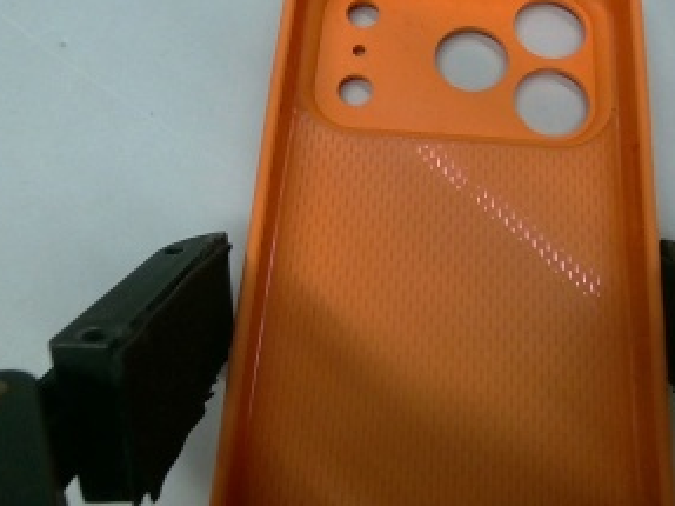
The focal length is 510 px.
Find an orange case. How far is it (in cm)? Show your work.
Location: (448, 358)
Opposite edges: (251, 221), (654, 223)
Apparent size = sqrt((654 - 251)^2 + (223 - 221)^2) = 403 px
Physical size ≈ 6.8 cm
Depth = focal length * physical size / apparent size = 510 * 6.8 / 403 = 8.6 cm
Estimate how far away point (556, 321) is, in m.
0.087
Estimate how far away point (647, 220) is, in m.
0.086
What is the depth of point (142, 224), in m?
0.107
